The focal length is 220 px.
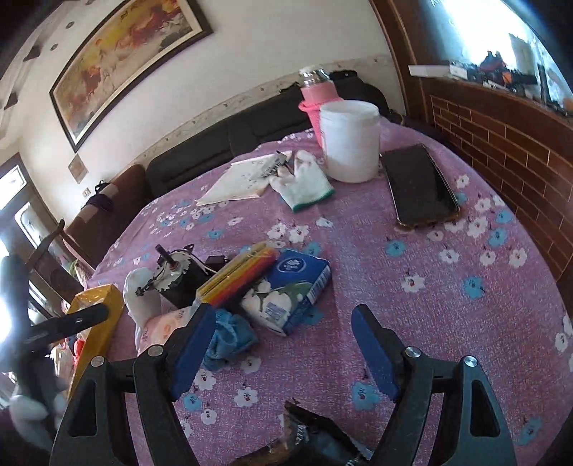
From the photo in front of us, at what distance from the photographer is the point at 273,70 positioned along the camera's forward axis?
1192 mm

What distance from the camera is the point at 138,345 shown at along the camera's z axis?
20.7 centimetres

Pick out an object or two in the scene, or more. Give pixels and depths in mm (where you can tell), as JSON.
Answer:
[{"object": "phone", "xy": [419, 186], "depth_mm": 219}, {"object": "glove", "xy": [304, 183], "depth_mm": 295}, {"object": "dark sofa", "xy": [229, 143], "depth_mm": 1351}, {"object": "tissue pack", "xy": [290, 290], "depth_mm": 179}, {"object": "long framed painting", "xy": [129, 61]}]

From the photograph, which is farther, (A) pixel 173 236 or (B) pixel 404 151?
(A) pixel 173 236

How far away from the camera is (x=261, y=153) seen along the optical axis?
0.54 metres

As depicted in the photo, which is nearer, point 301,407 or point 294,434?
point 294,434

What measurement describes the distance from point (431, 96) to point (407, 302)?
3.992 feet

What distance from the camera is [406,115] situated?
46.04 inches

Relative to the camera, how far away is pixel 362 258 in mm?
204

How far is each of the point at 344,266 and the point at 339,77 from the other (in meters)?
1.50

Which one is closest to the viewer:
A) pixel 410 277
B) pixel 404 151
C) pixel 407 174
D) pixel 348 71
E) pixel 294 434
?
pixel 294 434

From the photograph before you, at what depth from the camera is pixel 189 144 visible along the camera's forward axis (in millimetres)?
1408

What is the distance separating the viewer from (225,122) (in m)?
1.34

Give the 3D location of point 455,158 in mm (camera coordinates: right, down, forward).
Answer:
(232, -119, 210)

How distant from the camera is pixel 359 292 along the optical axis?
0.586 ft

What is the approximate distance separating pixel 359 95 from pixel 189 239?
134.4 cm

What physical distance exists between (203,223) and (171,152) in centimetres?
147.0

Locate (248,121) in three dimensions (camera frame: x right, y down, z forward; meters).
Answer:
(-0.234, -0.838, 1.289)
